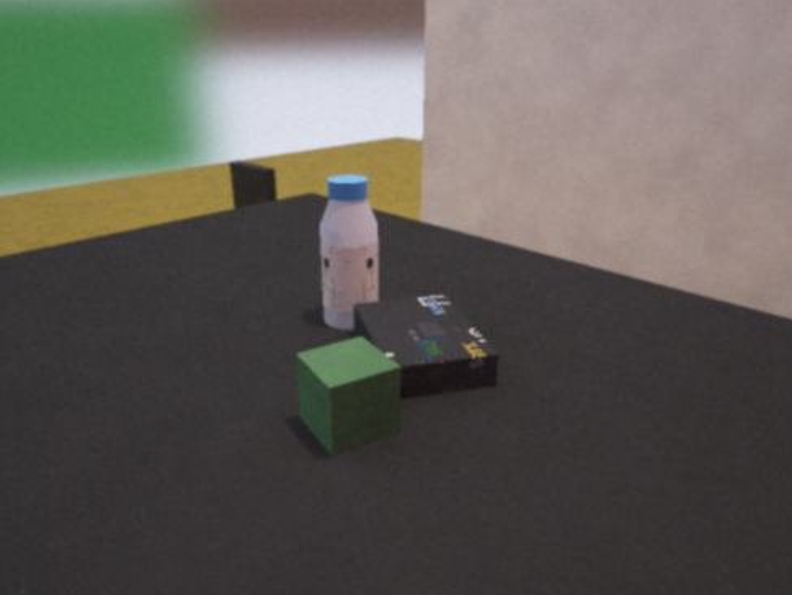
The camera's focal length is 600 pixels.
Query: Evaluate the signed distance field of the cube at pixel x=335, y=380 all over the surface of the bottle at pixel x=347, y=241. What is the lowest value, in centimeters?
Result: 10.0
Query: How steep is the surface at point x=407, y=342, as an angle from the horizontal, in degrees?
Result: 0
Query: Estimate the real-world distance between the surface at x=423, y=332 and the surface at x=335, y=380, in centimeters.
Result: 11.1
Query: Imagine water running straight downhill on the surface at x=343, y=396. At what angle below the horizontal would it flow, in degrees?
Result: 90
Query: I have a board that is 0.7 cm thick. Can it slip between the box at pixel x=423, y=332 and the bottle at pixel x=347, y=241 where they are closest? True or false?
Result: False.
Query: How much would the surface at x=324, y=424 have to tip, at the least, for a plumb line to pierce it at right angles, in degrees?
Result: 90
